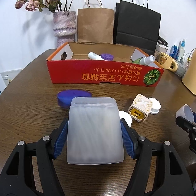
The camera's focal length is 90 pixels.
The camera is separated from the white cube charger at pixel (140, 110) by 15.3 centimeters.
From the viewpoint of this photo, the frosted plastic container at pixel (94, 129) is 9.7 centimeters away.
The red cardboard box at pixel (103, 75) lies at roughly 22.5 centimeters from the camera.
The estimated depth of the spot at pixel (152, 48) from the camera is 42.1 centimeters.
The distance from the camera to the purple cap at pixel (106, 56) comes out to 34.6 centimeters.
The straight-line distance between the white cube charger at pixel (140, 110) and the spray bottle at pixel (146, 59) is 13.2 centimeters.
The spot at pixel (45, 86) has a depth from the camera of 22.4 centimeters.
